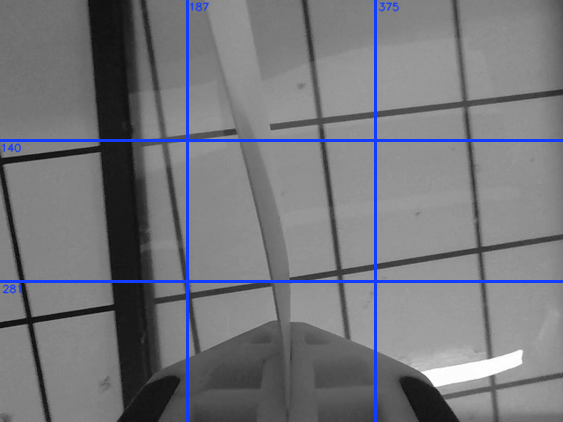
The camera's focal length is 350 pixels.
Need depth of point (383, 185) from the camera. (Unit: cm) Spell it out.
twenty-three centimetres
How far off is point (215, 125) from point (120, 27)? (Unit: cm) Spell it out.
eight centimetres
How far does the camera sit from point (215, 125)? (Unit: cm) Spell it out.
twenty-two centimetres
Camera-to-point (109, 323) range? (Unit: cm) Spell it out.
twenty-two centimetres
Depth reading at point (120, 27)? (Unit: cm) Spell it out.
twenty-one centimetres
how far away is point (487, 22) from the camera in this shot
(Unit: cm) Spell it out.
twenty-three centimetres
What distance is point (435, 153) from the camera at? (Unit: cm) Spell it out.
twenty-three centimetres
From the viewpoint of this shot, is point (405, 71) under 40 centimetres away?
yes
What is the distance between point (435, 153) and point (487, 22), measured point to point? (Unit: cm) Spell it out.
nine centimetres
